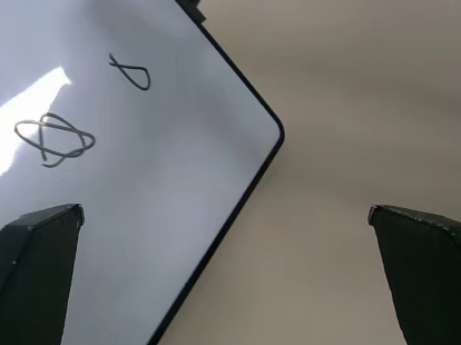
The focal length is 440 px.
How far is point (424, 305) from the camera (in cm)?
8.2
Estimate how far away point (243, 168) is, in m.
0.273
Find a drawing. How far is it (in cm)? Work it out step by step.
Pixel: (87, 138)
Opposite edges: (40, 116), (74, 157)
Size in the image = sqrt((74 - 40)**2 + (157 - 116)**2) = 53 px
Physical size ~ 2.4 cm
Depth = focal length * physical size / size in the image = 440 * 2.4 / 53 = 19.9 cm
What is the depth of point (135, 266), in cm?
21.3
